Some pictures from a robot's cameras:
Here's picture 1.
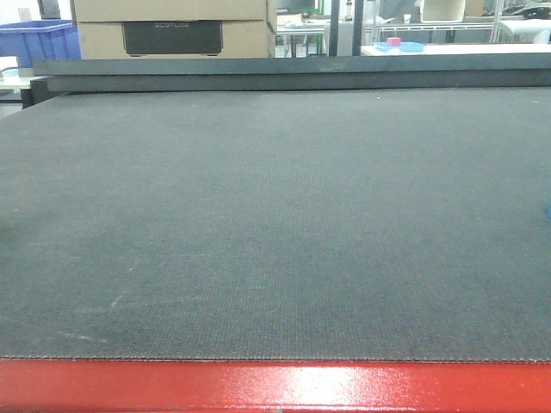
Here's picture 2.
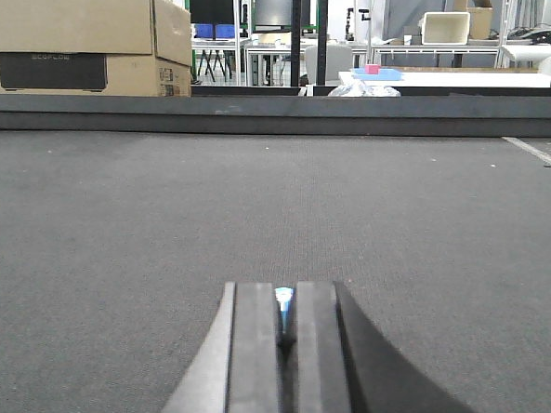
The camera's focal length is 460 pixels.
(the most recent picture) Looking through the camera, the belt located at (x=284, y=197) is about 63.6 centimeters away.
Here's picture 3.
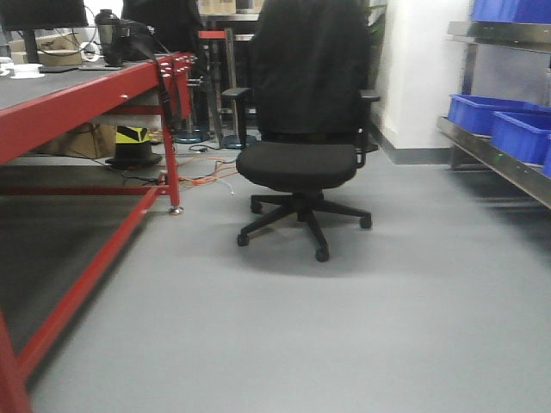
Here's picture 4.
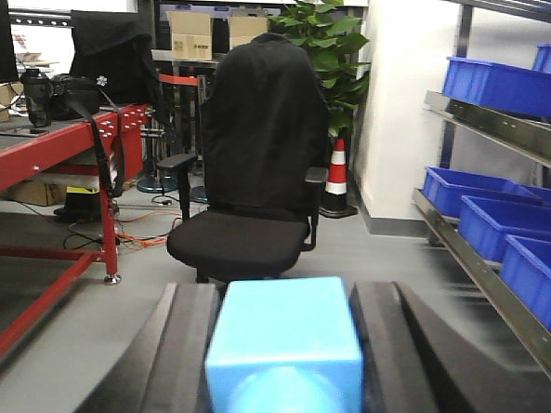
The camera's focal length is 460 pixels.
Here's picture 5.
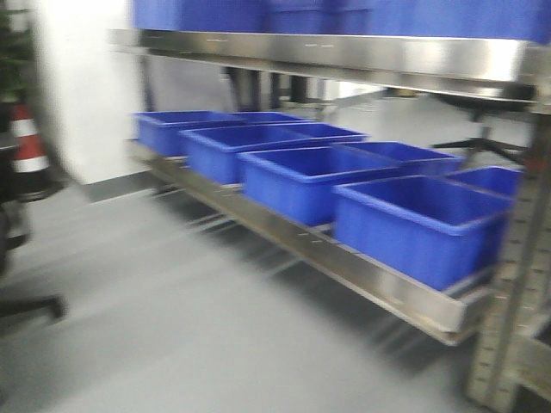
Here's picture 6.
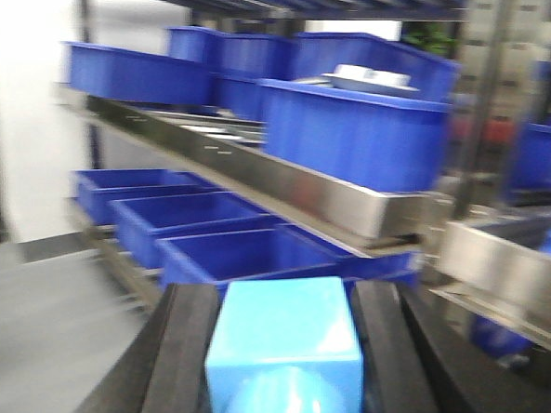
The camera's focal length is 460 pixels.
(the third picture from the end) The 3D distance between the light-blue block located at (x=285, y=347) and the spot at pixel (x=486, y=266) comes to 178.2 centimeters.
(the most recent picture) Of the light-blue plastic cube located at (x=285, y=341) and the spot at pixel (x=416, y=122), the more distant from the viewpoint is the spot at pixel (x=416, y=122).
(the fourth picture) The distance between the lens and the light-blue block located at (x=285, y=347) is 8.5 centimeters.
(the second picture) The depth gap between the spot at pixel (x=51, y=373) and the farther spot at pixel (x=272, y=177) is 39.1 centimeters.
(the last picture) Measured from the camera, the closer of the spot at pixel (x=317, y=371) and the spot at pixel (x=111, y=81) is the spot at pixel (x=317, y=371).
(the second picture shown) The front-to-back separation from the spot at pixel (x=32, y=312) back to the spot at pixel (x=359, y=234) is 13.6 centimeters.
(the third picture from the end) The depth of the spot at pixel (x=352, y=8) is 313.5 centimeters.
